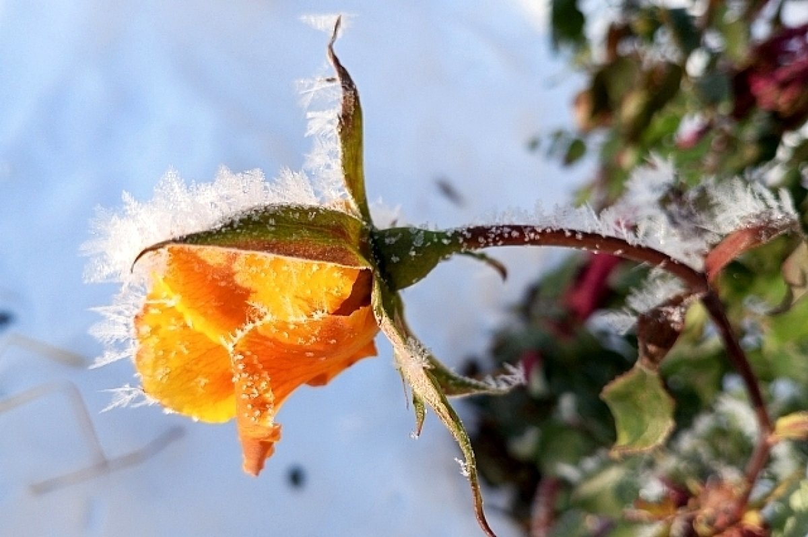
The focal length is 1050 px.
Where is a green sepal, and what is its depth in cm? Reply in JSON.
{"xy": [287, 235], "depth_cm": 12.8}
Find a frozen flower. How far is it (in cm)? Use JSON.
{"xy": [249, 334], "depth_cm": 12.9}
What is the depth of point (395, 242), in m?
0.142
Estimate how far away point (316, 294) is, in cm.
13.5
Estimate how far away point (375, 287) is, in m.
0.137
